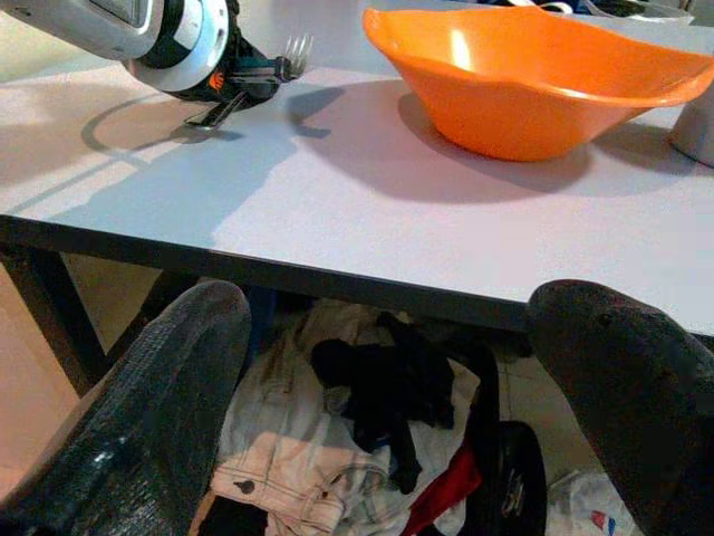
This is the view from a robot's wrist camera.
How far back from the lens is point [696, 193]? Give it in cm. 26.1cm or so.
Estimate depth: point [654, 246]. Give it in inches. It's about 8.6in away.
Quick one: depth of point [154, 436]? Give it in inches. It's 2.3in away.
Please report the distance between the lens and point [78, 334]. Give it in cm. Depth: 35.3cm.
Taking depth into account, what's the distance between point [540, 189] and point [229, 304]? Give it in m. Estimated: 0.217m.
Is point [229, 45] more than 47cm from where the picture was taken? no
